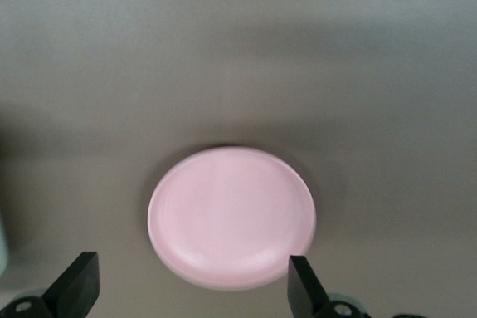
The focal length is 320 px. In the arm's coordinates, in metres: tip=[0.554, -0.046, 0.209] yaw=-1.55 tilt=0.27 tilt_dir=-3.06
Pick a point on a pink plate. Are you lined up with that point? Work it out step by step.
Pink plate: pixel (232, 209)
Spot straight below the gripper: (201, 139)
Gap right in the image ≈ 0.035 m
Gap up in the image ≈ -0.093 m
Image right, in the arm's axes = (cos(yaw), sin(yaw)) = (cos(-1.55), sin(-1.55)) = (0.021, -1.000)
Image up, in the arm's axes = (-sin(yaw), cos(yaw)) = (1.000, 0.021)
Move = gap right · image right + gap up · image up = 0.035 · (0.021, -1.000) + (-0.093) · (1.000, 0.021) = (-0.092, -0.037) m
Target = tip + move = (0.554, -0.046) + (-0.092, -0.037) = (0.462, -0.083) m
Length of the move = √((-0.092)² + (-0.037)²) = 0.099 m
Lined up (within 0.02 m)? 0.099 ≥ 0.02, so no
